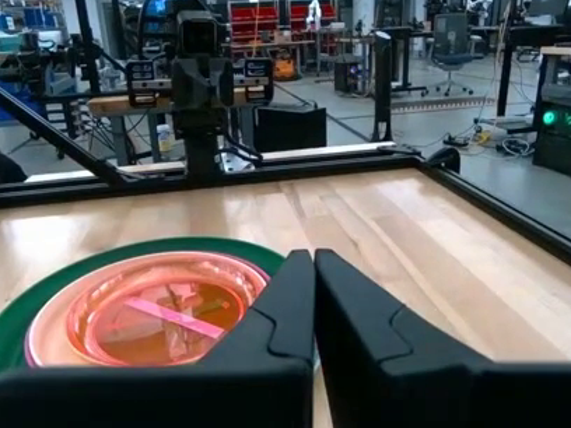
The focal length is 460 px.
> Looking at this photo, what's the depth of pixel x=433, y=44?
The camera is 4.681 m from pixel x=433, y=44.
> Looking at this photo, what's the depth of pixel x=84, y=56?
The camera is 2.133 m from pixel x=84, y=56.
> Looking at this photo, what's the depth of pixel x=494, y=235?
The camera is 0.540 m from pixel x=494, y=235.
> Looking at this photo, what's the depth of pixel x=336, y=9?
The camera is 4.478 m from pixel x=336, y=9.
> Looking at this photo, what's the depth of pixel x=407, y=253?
The camera is 0.504 m from pixel x=407, y=253.
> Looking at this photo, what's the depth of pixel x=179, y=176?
The camera is 0.755 m from pixel x=179, y=176.
